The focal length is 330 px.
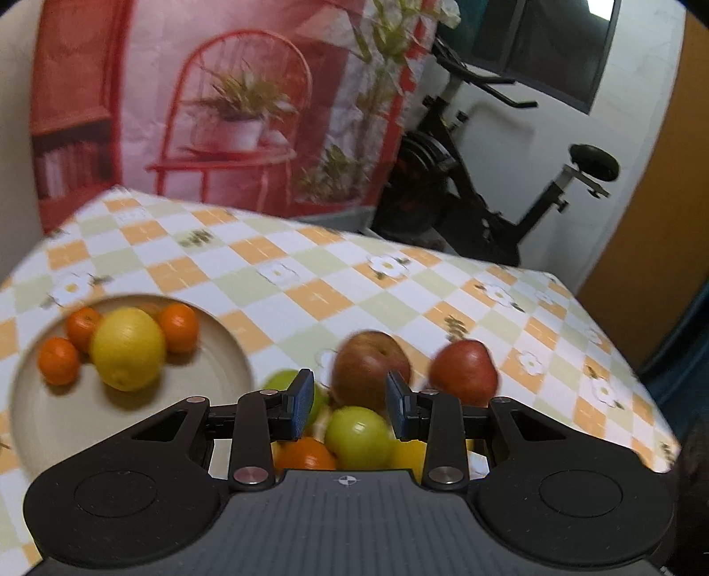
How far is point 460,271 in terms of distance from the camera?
50.4 centimetres

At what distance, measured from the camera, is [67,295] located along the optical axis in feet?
0.798

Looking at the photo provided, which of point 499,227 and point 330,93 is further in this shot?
point 499,227

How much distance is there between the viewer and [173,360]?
0.758 feet

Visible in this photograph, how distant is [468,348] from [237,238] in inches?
12.19

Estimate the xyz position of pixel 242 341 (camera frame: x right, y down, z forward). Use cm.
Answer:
(-9.9, 4.7, 27.8)

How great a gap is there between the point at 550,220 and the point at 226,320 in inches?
57.10

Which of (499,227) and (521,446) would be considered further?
(499,227)

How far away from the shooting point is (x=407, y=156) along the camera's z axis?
1.343 meters

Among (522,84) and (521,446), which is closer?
(521,446)

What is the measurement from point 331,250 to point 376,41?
2.845ft

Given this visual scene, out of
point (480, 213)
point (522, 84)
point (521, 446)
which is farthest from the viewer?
point (522, 84)

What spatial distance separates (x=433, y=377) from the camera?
0.262m

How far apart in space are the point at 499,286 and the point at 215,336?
0.430 m

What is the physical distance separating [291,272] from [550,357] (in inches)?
13.93

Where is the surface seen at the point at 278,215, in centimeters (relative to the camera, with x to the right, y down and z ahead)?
(-24.8, -23.8, 105.0)

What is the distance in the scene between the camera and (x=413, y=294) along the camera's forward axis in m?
0.412

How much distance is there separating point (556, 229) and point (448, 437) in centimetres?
152.2

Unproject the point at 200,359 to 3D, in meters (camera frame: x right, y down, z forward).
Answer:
(-0.122, 0.056, 0.240)

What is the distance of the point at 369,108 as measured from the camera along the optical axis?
1.044 meters

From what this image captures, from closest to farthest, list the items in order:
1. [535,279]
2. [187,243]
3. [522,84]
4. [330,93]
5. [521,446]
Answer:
[521,446] → [187,243] → [535,279] → [330,93] → [522,84]

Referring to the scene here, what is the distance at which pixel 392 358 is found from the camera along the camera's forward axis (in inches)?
9.29

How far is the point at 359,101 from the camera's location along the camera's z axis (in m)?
0.997
